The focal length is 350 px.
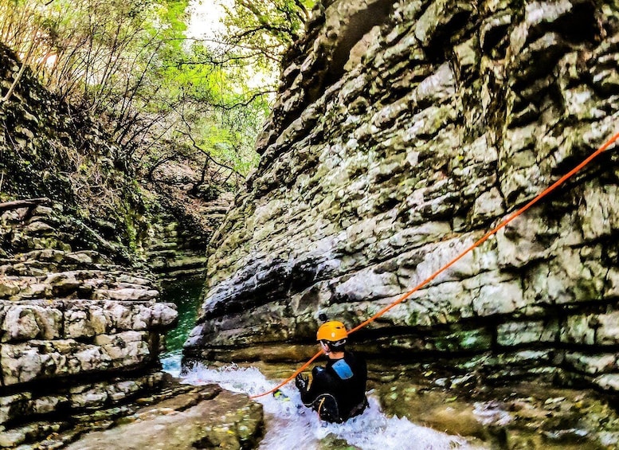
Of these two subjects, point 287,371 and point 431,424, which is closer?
point 431,424

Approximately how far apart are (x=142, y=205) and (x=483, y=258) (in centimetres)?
1603

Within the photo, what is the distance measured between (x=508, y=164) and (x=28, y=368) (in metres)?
7.51

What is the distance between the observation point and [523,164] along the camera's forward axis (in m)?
4.28

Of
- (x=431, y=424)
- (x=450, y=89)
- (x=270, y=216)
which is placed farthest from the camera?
(x=270, y=216)

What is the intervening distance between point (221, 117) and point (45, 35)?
1057 cm

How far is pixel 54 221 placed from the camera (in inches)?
378

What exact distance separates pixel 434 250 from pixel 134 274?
28.5 feet

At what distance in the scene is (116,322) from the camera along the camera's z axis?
6.92 m

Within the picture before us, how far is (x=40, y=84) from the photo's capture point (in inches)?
472

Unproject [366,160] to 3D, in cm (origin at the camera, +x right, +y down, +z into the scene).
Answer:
(117, -133, 716)

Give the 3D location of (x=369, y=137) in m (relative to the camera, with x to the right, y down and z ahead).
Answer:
(1.24, -1.82, 7.20)

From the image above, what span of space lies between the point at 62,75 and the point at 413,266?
14.5 meters

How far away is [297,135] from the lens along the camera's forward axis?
33.8 ft

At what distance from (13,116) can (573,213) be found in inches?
539

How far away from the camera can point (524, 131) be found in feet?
14.2

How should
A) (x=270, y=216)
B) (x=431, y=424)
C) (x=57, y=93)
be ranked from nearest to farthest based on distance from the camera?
1. (x=431, y=424)
2. (x=270, y=216)
3. (x=57, y=93)

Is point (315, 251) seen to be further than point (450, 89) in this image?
Yes

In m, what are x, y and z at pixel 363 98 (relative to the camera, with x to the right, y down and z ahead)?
(1.20, -2.80, 7.65)

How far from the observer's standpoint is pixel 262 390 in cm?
713

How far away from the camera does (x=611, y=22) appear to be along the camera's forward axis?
3531mm

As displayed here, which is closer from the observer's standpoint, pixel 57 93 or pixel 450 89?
pixel 450 89

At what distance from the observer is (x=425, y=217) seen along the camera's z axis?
5.55 metres
